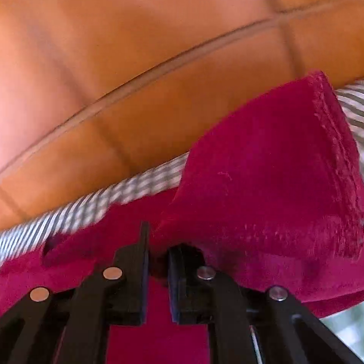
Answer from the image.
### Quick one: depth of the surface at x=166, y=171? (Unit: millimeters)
396 millimeters

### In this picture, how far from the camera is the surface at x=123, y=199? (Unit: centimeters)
38.2 centimeters

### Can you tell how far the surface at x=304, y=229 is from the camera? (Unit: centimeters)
8.5 centimeters

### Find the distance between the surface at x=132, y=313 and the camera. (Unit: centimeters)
6.3 centimeters

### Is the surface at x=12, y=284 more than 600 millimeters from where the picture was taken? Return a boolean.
false

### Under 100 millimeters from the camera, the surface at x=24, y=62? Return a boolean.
false

